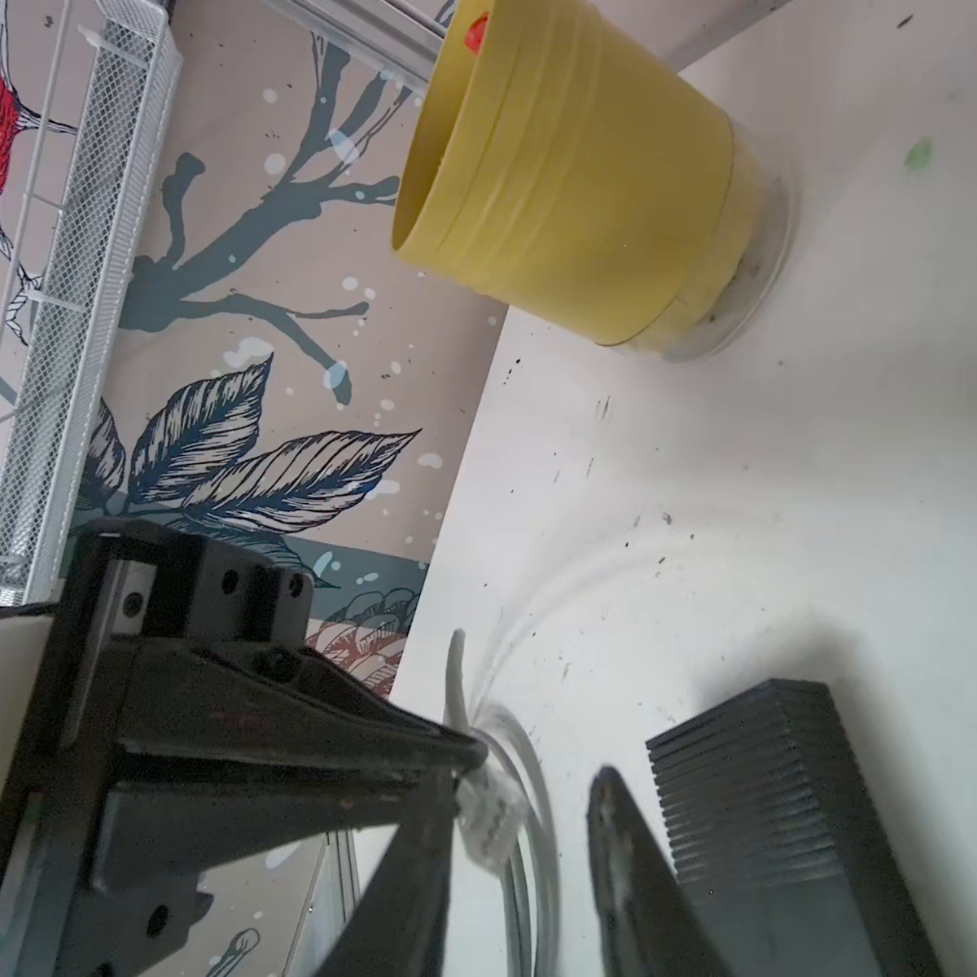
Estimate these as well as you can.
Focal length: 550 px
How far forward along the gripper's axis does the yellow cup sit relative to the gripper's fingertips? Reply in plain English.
Estimated 6.5 in.
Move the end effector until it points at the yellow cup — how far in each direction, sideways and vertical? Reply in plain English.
Move 1.0 in to the right and 3.3 in up to align with the yellow cup.
